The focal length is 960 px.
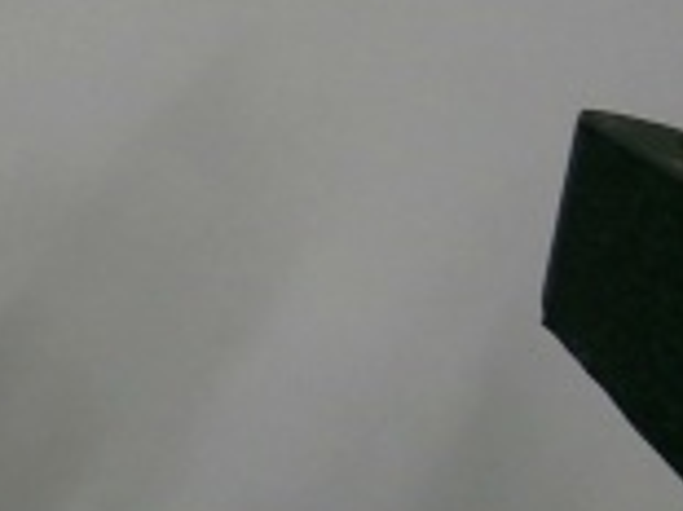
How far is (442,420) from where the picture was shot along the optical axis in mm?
168

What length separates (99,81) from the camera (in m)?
0.17

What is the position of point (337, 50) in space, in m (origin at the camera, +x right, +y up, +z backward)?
(-0.001, 0.039, -0.183)

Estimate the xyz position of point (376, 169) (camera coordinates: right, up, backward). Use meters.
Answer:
(0.006, 0.016, -0.178)

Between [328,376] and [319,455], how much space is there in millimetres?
13

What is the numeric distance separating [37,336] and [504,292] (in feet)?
0.27

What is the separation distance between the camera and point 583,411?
17.7 centimetres

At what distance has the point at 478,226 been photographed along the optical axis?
18.1 centimetres

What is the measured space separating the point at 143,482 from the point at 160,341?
0.02 meters

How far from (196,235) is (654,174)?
0.284ft

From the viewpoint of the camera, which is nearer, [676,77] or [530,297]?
[530,297]

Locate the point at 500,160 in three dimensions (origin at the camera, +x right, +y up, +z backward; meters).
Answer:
(0.028, 0.018, -0.186)

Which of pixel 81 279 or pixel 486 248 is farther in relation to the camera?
pixel 486 248

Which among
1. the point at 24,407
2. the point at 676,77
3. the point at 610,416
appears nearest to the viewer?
the point at 24,407

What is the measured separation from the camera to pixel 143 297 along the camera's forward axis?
0.520ft

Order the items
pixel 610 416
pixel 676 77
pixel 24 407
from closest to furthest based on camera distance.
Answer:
1. pixel 24 407
2. pixel 610 416
3. pixel 676 77

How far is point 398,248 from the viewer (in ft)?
0.57

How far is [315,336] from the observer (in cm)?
16.5

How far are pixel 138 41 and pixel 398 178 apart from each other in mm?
53

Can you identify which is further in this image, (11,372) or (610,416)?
(610,416)

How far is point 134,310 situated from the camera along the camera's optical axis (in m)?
0.16

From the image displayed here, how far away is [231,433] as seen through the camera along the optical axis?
15.6 cm

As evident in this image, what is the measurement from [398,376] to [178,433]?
3.9 centimetres
